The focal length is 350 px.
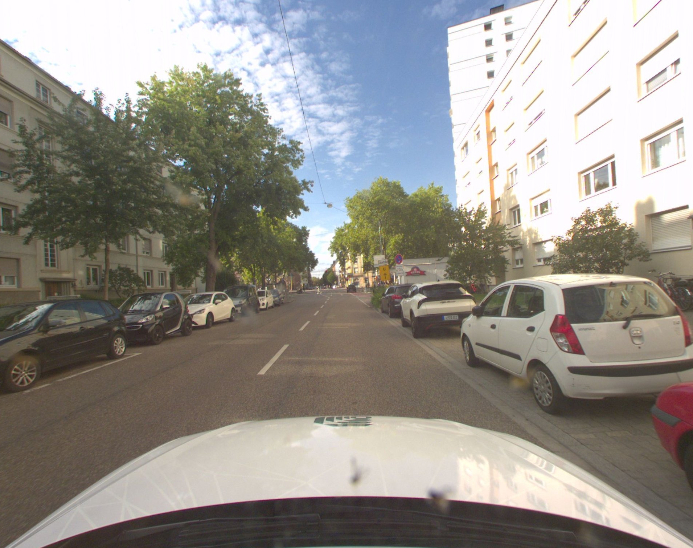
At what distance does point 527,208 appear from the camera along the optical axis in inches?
885

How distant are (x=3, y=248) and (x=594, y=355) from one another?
26.3m

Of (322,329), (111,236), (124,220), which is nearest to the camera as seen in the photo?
(322,329)

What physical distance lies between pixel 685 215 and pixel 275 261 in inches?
2723

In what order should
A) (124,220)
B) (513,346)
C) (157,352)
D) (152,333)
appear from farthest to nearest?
(124,220) → (152,333) → (157,352) → (513,346)

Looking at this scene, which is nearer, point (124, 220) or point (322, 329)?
point (322, 329)

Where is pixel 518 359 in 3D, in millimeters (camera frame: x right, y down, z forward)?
(2214, 1090, 4574)

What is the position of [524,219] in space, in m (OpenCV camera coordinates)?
(11.38, -3.40, 22.94)

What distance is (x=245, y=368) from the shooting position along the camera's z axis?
650cm

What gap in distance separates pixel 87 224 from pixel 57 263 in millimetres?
12679

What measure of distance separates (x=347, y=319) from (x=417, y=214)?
155 feet

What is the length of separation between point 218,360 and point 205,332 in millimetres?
6005

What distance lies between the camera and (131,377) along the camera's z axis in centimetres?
608

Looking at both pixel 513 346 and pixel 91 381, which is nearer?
pixel 513 346

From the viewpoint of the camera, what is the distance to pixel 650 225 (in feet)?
43.3

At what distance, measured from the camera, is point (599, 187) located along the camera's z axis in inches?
707

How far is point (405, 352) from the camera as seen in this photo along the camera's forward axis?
7.89 m

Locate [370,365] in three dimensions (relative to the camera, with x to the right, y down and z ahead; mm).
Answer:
(447, 1723, 6653)

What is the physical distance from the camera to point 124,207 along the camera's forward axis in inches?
589

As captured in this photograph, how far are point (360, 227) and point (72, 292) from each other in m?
43.1

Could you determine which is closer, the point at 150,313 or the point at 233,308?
the point at 150,313

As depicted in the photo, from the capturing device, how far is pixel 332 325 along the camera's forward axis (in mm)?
13333

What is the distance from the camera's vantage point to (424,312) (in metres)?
9.39
